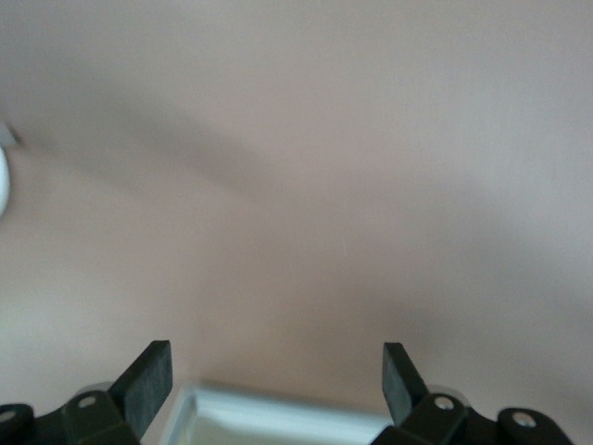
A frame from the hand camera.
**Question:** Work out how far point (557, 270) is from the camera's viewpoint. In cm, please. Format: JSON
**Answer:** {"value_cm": 35.6}

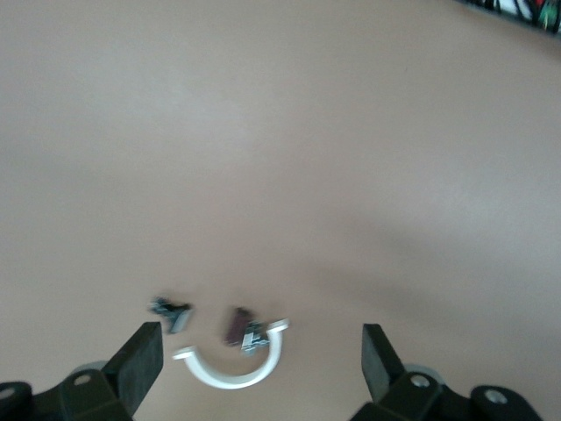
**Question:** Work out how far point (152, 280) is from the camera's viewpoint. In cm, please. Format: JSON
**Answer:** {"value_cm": 58.9}

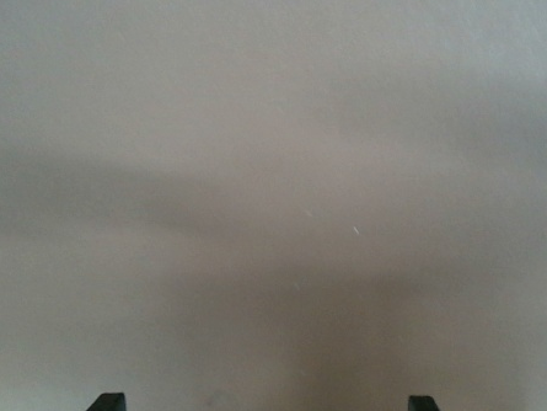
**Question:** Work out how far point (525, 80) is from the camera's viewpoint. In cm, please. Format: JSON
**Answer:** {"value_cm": 28.9}

